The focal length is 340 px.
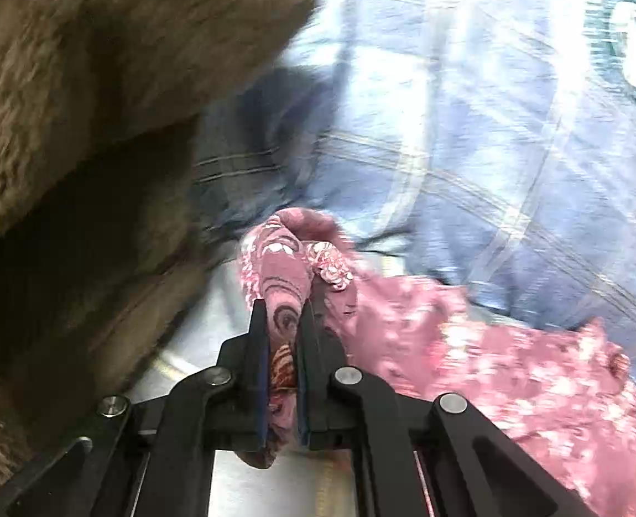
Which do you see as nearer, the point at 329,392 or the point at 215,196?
the point at 329,392

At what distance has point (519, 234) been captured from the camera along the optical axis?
0.842 ft

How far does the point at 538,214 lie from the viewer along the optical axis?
0.24 m

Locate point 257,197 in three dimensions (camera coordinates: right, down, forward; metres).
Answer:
(-0.052, -0.052, 0.285)

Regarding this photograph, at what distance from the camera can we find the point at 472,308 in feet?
0.98

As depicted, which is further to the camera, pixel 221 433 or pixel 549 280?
pixel 549 280

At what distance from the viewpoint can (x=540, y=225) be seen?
0.25 m

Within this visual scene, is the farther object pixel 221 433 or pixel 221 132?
pixel 221 132

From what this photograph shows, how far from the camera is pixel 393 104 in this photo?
24.1 centimetres

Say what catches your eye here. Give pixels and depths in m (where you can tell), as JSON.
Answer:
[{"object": "pale sheet", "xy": [275, 512], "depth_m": 0.174}, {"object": "brown fleece blanket", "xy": [21, 81]}]

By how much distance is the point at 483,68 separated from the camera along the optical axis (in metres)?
0.21

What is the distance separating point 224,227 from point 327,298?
0.512 feet

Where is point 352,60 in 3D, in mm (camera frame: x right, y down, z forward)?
(30, -152, 232)

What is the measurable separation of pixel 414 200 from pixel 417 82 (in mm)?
96

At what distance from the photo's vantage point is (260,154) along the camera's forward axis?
27.1 cm

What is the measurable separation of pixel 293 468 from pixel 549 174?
0.29 metres

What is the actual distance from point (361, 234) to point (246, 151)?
4.74 inches

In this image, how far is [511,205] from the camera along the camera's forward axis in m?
0.25
